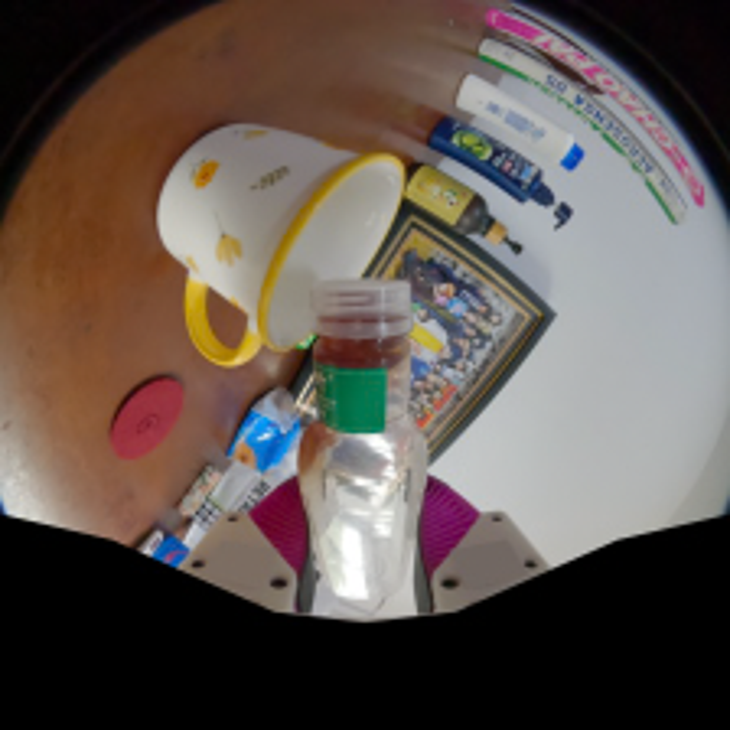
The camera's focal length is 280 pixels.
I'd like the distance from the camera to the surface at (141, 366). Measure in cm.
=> 14.6 cm
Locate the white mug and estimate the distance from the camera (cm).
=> (268, 213), 7.3 cm
